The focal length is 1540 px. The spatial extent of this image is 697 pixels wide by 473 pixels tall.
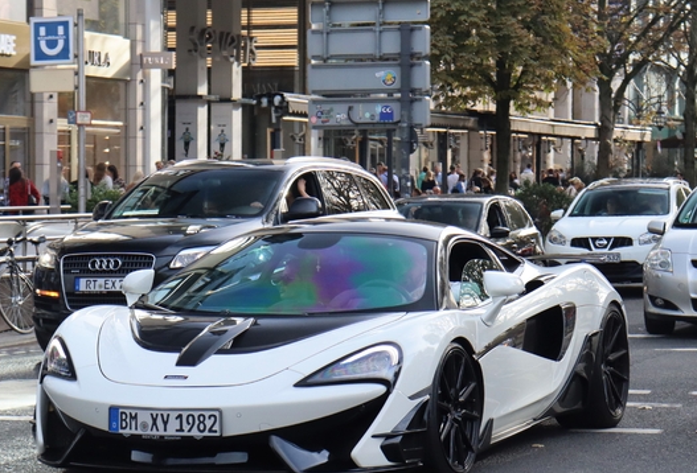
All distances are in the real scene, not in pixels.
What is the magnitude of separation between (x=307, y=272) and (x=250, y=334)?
32.2 inches

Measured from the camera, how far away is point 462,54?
33428 millimetres

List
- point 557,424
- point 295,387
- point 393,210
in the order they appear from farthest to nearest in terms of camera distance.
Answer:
point 393,210 → point 557,424 → point 295,387

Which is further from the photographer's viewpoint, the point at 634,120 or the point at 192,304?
the point at 634,120

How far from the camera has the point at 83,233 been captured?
1249 centimetres

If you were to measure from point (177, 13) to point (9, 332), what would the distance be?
93.9ft

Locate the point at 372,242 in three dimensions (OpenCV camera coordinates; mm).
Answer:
(117, 29, 7537)

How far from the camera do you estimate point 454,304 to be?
7.17 meters

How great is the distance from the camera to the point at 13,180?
25.4 m

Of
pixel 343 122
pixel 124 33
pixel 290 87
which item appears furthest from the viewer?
pixel 290 87

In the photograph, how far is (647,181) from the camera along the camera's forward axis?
2284cm

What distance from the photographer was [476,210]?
18.7 meters

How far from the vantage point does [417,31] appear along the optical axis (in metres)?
23.3

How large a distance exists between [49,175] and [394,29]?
1094cm

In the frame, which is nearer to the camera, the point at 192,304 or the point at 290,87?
the point at 192,304

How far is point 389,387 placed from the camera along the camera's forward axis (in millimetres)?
6311

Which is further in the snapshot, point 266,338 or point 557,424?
point 557,424

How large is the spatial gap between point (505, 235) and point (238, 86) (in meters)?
28.6

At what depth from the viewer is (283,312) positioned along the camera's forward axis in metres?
6.95

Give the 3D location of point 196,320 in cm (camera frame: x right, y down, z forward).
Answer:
(-67, 37, 680)

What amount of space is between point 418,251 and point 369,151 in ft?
158

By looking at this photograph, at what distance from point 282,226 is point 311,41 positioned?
55.0 ft

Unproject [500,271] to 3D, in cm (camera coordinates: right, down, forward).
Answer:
(77, 18, 778)
